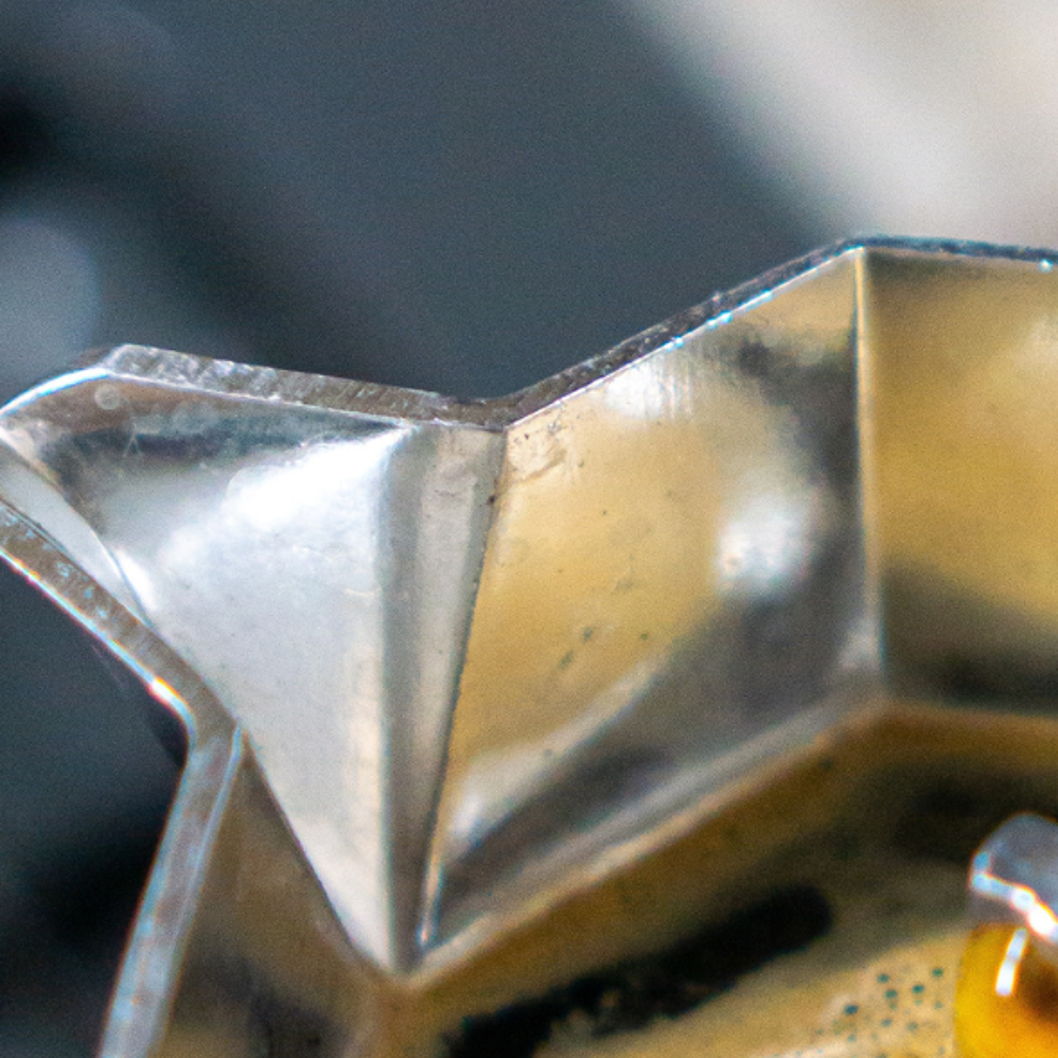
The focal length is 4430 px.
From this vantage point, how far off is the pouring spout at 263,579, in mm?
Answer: Close to 215 mm.
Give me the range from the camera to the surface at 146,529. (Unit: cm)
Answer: The surface at 146,529 sits about 21.3 cm away.
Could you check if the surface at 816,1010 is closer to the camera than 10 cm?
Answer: No
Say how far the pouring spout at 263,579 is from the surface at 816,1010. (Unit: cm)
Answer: Looks like 3.5 cm.
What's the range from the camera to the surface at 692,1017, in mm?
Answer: Around 227 mm.
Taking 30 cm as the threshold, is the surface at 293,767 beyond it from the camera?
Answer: No
